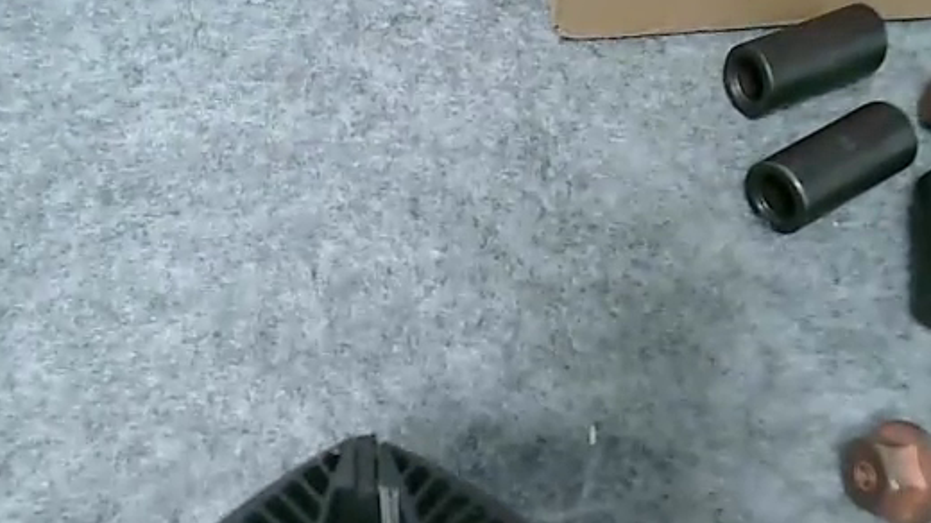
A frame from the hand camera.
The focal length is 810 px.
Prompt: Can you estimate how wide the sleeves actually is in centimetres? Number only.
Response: 1.7

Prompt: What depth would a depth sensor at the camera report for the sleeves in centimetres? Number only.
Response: 17.9

